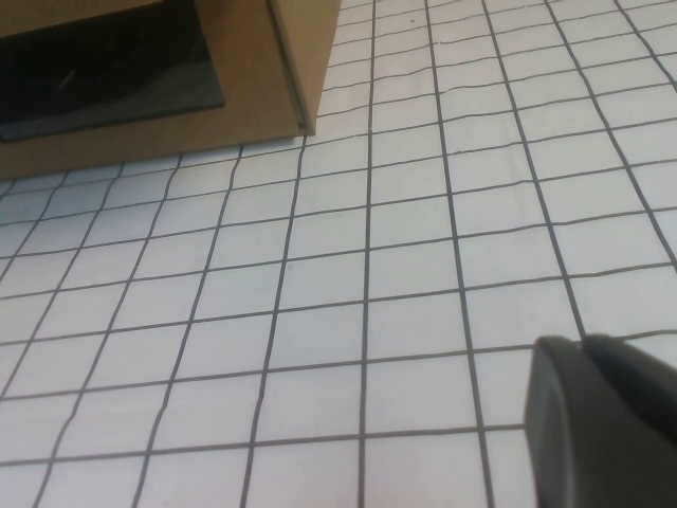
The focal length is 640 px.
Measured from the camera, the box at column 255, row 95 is 0.451 metres away.
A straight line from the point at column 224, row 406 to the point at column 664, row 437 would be 0.246 metres long.
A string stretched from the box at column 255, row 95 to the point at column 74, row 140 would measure 0.150 metres.
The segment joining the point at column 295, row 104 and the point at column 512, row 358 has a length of 0.250 metres.
